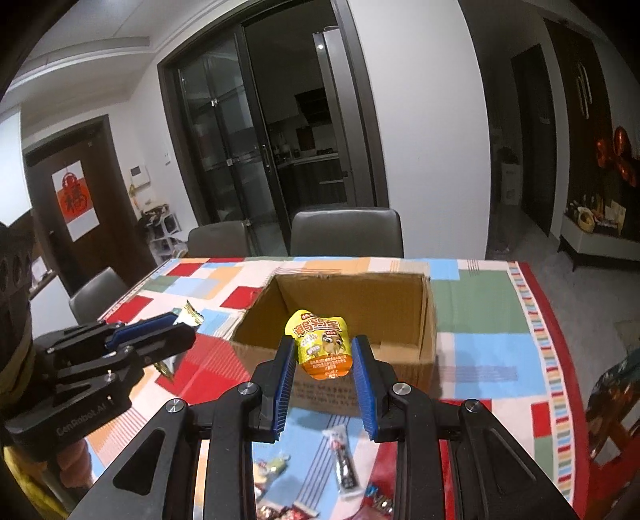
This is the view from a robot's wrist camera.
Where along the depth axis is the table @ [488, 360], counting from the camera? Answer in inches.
12.9 inches or so.
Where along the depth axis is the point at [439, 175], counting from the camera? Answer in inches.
44.9 inches or so.
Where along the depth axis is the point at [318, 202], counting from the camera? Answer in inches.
142.5 inches or so.
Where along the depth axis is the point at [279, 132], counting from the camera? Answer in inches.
137.6 inches or so.
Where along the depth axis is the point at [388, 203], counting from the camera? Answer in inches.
52.7 inches or so.
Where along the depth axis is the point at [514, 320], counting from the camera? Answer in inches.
14.7 inches or so.
